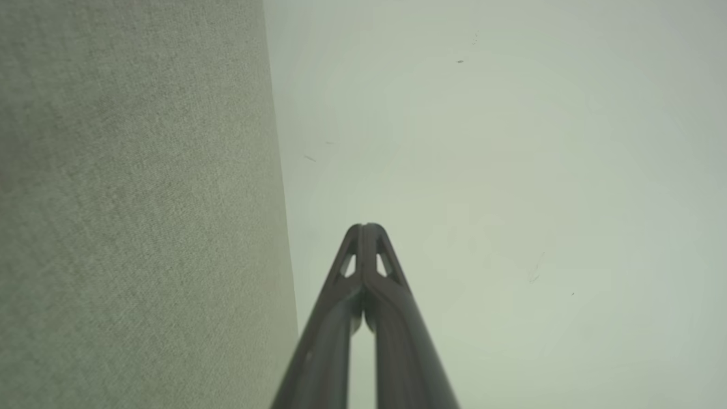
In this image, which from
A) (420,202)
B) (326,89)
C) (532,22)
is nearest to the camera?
(532,22)

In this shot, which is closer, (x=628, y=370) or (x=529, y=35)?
(x=529, y=35)

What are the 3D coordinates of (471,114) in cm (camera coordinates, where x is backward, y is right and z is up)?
(-52.9, 16.9, 14.2)

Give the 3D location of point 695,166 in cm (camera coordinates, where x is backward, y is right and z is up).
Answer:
(-53.0, 53.8, 6.1)

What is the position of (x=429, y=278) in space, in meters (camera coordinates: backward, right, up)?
(-0.715, 0.137, -0.157)

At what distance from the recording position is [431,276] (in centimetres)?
71.0

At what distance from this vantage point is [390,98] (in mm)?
527

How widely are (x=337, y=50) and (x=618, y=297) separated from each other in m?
0.732

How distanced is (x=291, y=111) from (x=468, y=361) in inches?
26.60

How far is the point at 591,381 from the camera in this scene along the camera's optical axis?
0.830 metres

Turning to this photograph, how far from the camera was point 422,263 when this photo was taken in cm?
70.3

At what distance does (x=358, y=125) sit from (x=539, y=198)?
1.131 feet

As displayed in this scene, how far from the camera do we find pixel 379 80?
0.514 metres

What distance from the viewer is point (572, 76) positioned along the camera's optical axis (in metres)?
0.483

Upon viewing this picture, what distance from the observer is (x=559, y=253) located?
650 mm

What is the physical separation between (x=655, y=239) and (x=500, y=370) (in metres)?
0.435

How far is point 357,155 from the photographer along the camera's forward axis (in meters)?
0.589

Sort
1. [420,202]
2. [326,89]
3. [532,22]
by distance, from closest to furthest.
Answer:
[532,22]
[326,89]
[420,202]

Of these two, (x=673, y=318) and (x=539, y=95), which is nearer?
(x=539, y=95)

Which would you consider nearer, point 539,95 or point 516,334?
point 539,95

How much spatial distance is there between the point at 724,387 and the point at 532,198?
2.448ft

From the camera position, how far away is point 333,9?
0.463 meters

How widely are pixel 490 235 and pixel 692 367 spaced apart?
2.089ft
